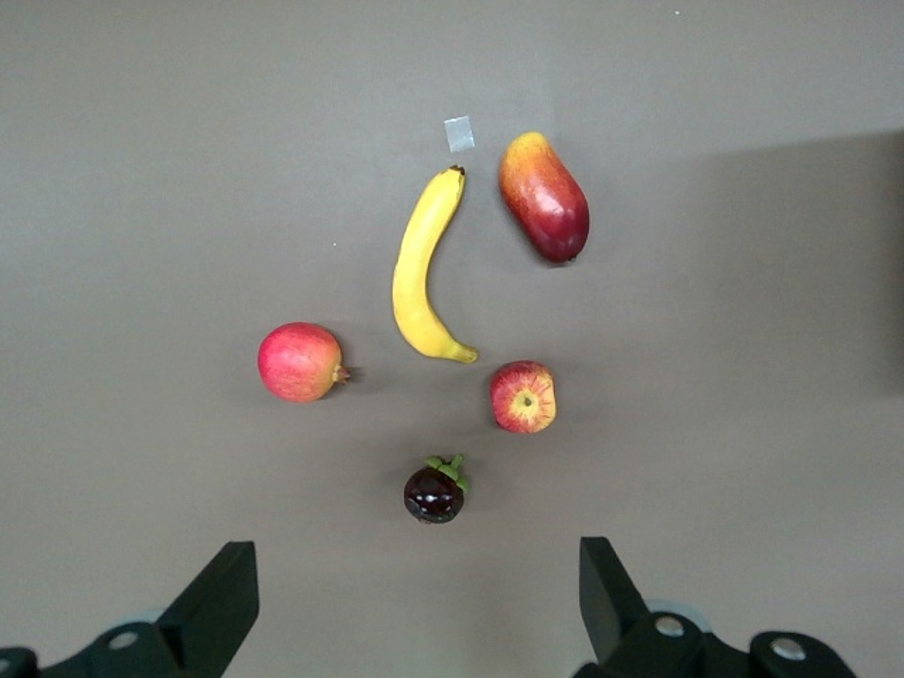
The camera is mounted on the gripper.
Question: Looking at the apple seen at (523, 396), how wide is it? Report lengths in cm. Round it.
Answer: 6 cm

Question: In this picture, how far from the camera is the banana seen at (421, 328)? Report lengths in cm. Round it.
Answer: 53 cm

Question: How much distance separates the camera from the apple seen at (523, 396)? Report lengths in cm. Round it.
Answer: 51 cm

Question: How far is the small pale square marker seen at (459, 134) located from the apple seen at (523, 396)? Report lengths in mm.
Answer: 257 mm

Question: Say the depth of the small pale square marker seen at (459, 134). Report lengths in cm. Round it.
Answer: 52 cm

